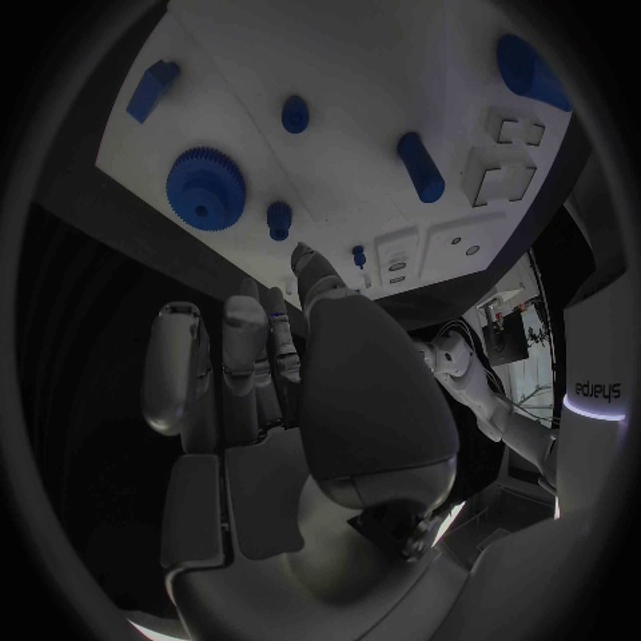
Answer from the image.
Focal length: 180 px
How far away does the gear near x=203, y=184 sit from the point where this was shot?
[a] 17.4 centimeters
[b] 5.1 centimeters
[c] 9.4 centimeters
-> c
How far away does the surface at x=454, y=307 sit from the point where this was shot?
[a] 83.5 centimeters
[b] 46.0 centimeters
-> b
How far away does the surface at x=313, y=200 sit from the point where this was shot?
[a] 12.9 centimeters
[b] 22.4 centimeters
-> a
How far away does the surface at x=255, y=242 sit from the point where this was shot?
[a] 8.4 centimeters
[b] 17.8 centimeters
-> b
